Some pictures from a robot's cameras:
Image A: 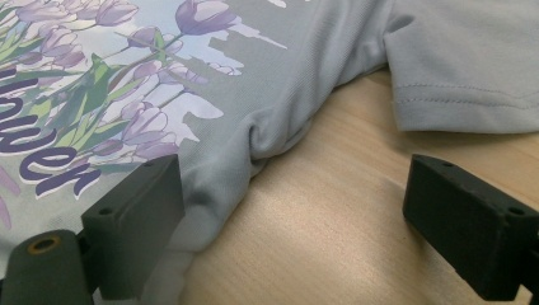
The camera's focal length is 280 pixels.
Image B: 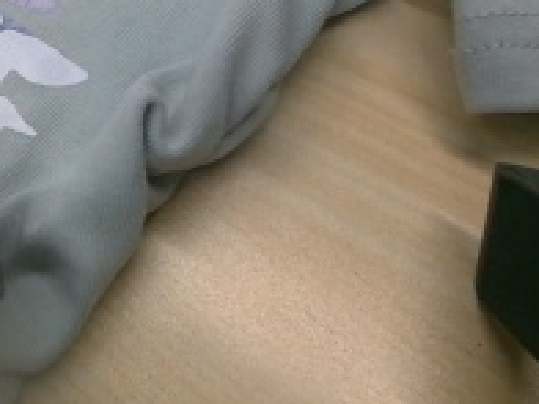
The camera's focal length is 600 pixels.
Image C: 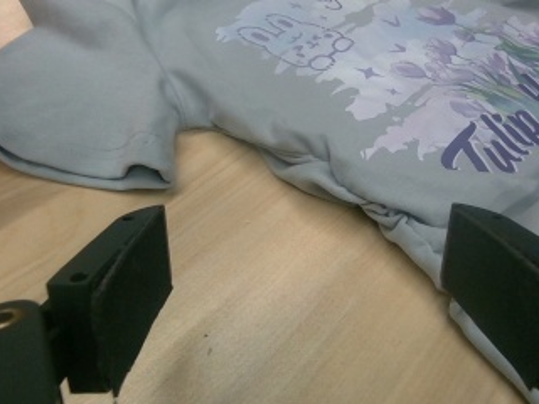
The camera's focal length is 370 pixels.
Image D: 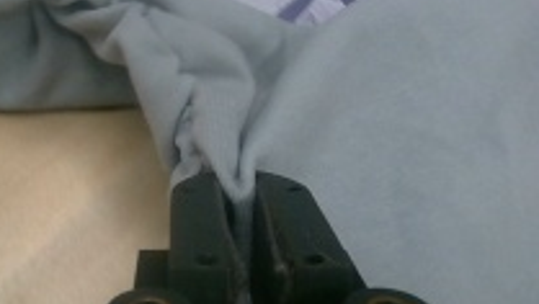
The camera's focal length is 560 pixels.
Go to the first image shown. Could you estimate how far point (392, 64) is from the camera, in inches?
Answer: 5.1
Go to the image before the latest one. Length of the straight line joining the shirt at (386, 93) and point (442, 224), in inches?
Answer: 4.2
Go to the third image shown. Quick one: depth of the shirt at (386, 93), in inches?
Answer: 8.6
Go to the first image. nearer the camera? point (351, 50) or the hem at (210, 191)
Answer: hem at (210, 191)
